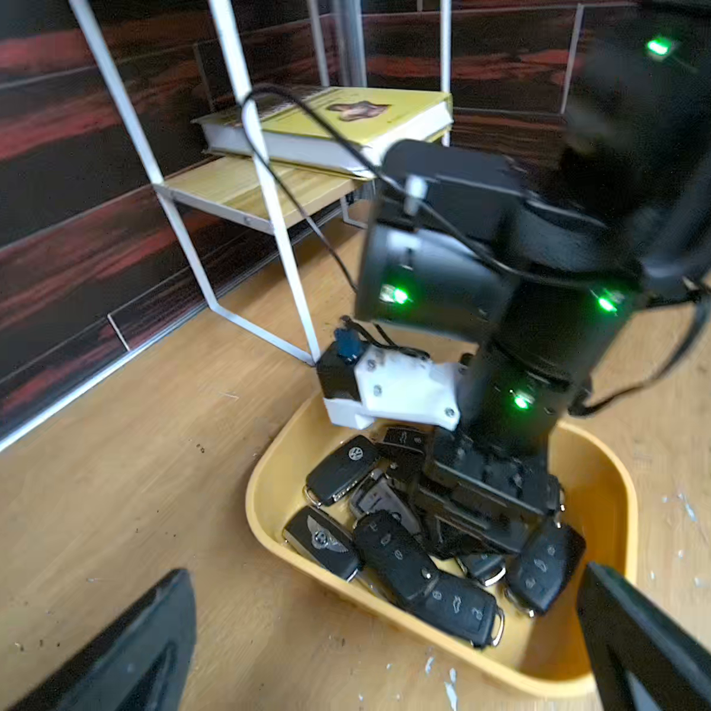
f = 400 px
Input: How far to the left or right of where the gripper is pointing is the black car key at x=350, y=463? Report lengths in millimeters.
Output: 27 mm left.
Input: How far to the left or right of where the gripper is pointing is the shallow yellow plastic storage box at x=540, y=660? Report lengths in millimeters.
Output: 98 mm right.
Input: What's the approach distance from the fingertips to the shallow yellow plastic storage box? Report lengths in millimeters.
Output: 80 mm.
Input: How far is the black car key at x=350, y=463 beyond where the jaws currently end, along the gripper axis? Report lengths in millimeters.
Output: 205 mm.
